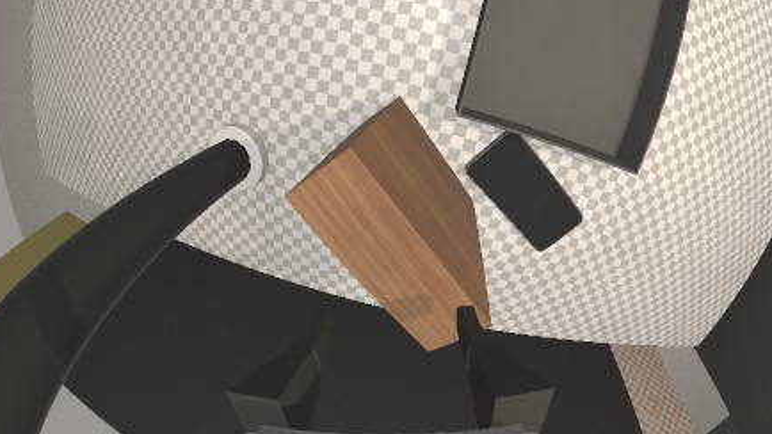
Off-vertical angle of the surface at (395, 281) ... 90°
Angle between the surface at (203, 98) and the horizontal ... 0°
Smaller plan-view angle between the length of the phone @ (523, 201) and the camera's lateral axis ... 43°
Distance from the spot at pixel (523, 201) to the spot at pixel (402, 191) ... 8.9 inches
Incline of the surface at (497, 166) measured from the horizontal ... 0°
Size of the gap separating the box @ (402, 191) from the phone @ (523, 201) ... 0.5 inches
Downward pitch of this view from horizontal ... 60°
